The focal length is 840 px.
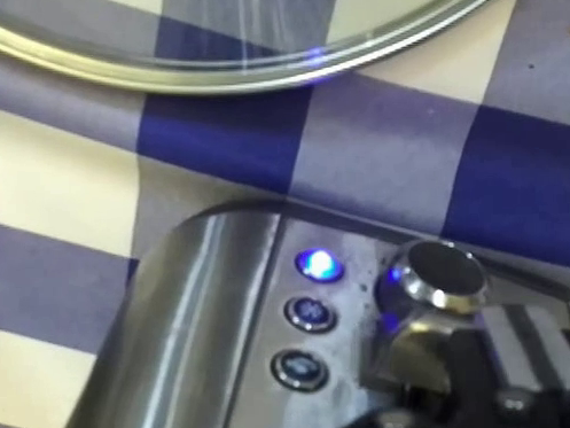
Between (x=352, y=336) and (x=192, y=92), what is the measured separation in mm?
82

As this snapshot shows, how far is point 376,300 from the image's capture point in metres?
0.203

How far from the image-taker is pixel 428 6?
217 millimetres

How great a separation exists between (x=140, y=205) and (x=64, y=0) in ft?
0.201

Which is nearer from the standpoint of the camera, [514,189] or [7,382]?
[514,189]

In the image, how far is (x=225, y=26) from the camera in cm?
22.9

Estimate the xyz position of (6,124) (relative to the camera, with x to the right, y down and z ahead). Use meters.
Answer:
(-0.080, -0.025, 0.253)

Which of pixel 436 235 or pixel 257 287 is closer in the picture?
pixel 257 287

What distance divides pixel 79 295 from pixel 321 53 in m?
0.114

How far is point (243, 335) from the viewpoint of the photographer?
7.39 inches

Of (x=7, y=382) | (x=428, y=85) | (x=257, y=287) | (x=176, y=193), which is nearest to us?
(x=257, y=287)

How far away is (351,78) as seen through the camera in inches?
9.06

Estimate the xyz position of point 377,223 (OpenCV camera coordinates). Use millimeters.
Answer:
(28, 3, 247)

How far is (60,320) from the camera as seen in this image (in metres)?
0.282

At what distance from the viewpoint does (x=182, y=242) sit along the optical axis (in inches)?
8.97

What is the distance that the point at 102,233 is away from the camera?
0.265 metres

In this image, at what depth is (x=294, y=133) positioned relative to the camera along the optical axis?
0.239 metres

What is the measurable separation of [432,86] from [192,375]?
4.06 inches

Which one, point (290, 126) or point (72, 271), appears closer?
point (290, 126)

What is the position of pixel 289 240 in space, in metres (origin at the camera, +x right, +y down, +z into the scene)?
(0.001, 0.007, 0.220)

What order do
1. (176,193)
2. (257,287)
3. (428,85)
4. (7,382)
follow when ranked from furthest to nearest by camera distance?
(7,382)
(176,193)
(428,85)
(257,287)

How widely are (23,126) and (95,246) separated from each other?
4.2cm

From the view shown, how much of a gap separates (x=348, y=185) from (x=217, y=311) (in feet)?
0.219
